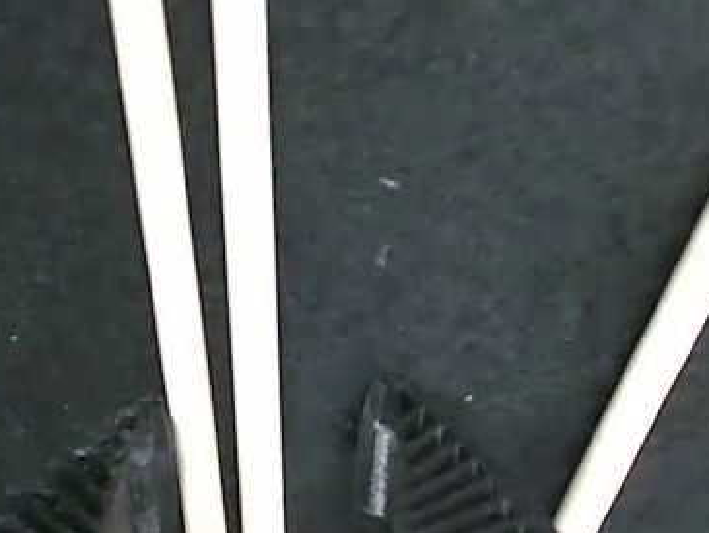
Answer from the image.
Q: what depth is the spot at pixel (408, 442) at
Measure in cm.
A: 11 cm.
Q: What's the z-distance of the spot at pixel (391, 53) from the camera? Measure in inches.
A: 4 in.
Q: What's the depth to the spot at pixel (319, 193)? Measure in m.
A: 0.11 m.
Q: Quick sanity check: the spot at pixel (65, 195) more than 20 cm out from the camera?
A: Nope.
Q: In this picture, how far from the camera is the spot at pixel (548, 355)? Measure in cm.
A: 12 cm.
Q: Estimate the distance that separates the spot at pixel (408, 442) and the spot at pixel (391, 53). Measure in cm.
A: 5 cm.
